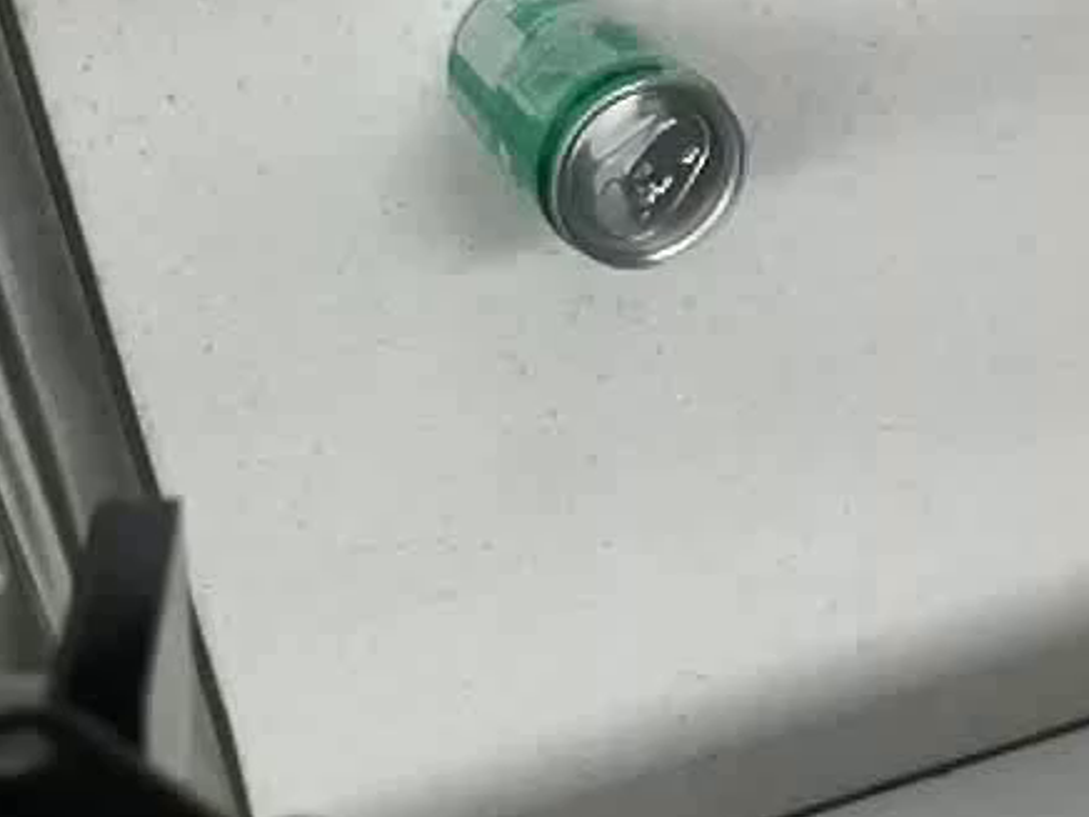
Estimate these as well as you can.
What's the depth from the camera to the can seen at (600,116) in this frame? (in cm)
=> 47.1 cm
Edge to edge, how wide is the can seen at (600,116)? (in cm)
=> 5.2 cm
